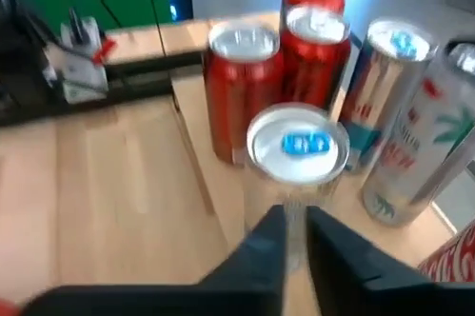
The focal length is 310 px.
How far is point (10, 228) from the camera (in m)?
0.30
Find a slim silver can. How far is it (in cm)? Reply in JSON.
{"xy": [296, 142], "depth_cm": 15.9}
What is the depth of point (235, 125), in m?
0.26
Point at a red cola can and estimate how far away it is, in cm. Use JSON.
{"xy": [243, 58], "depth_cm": 21.8}
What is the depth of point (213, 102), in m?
0.25
